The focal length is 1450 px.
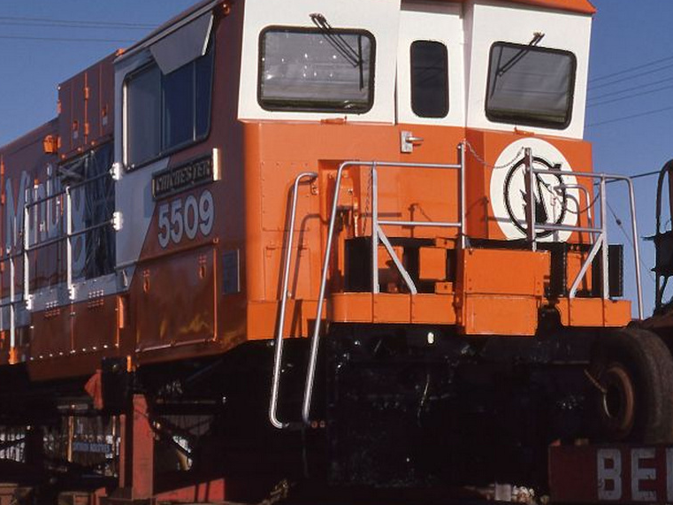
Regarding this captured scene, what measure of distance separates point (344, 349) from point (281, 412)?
1.33 metres

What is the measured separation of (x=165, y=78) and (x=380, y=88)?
2098mm

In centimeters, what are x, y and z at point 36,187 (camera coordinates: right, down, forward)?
(-359, -78, 1730)

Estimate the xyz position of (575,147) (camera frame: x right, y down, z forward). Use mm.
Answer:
(2054, -905, 12570)

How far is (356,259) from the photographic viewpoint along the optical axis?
1092cm

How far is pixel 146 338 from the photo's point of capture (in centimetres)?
1285

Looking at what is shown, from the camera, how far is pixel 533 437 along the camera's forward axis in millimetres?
10937

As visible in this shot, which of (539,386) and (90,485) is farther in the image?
(90,485)

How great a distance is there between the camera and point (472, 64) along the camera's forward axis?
1214 cm

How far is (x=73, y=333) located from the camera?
14654mm

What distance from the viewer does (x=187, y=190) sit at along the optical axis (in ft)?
40.1

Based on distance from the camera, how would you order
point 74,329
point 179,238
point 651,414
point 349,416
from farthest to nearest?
point 74,329
point 179,238
point 349,416
point 651,414

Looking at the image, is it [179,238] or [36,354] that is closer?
[179,238]

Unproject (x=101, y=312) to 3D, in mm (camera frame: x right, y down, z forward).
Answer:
(-2263, 578, 13909)

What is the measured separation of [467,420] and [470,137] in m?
2.57

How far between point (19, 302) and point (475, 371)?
762 centimetres

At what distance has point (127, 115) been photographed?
1345 centimetres

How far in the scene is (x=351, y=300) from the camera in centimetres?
1039

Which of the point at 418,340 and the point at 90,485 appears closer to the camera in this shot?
the point at 418,340

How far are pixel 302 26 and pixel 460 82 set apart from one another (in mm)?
1473

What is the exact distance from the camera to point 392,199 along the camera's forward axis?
38.5 ft

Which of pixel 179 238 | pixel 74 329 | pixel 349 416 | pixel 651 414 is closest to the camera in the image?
pixel 651 414

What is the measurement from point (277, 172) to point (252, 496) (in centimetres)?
335
